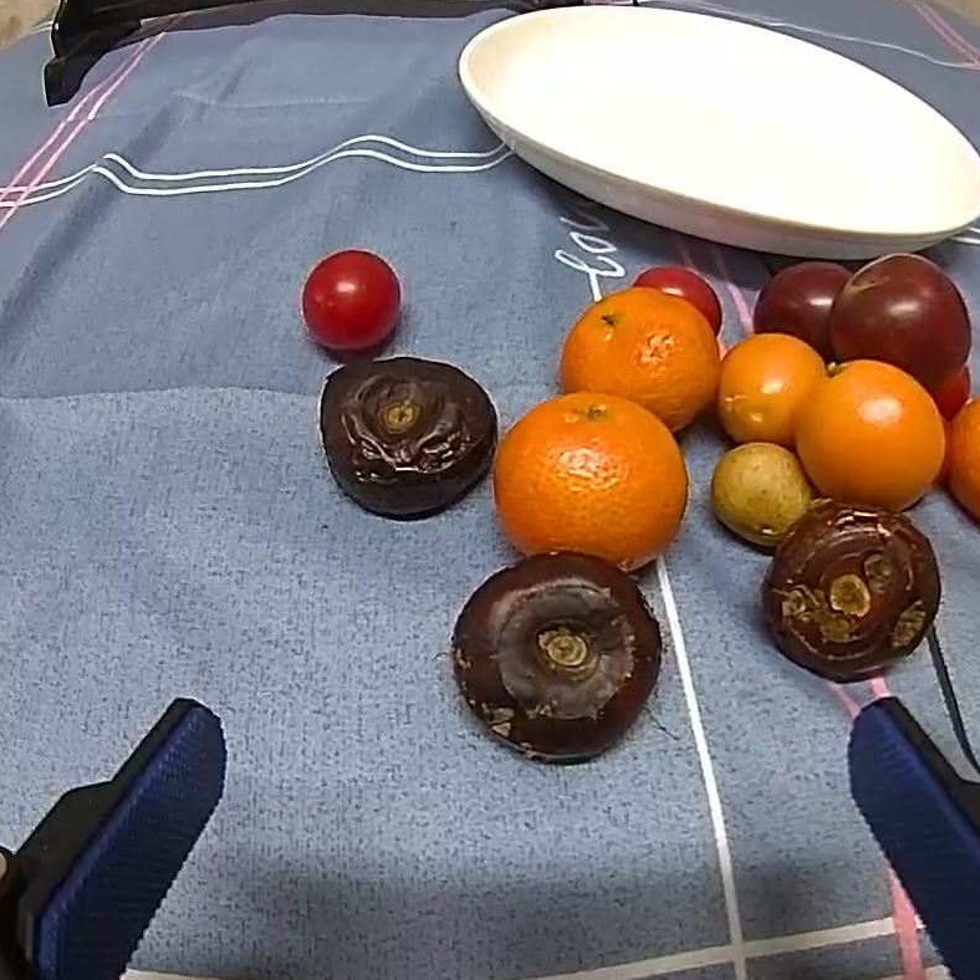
Prompt: In the actual world, the dark plum @ [902, 318] is how far from the single cherry tomato @ [351, 300], in centimetres? Just the number.
Response: 15.6

Prompt: Let me know the depth of the dark plum. I need it in centimetres. Just the number.
Response: 18.1

Prompt: Does the large mandarin have a width larger than 6 cm?
Response: no

Prompt: Do you think the blue cloth or the white oval plate is closer to the camera?
Response: blue cloth

